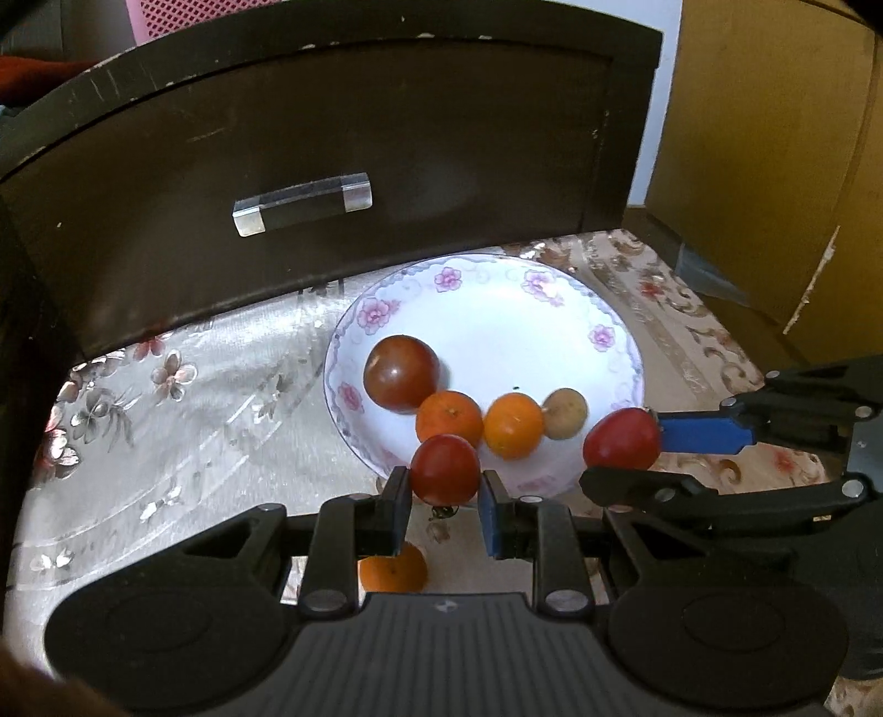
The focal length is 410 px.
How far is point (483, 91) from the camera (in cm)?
21.6
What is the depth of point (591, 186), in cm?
29.4
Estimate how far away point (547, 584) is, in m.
0.065
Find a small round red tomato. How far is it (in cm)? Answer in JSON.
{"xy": [444, 469], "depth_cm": 13.7}
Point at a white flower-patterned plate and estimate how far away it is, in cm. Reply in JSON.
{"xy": [496, 326], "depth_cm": 26.8}
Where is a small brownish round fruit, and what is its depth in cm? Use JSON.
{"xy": [565, 412], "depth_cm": 20.6}
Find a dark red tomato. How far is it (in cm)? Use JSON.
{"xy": [400, 372], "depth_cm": 20.8}
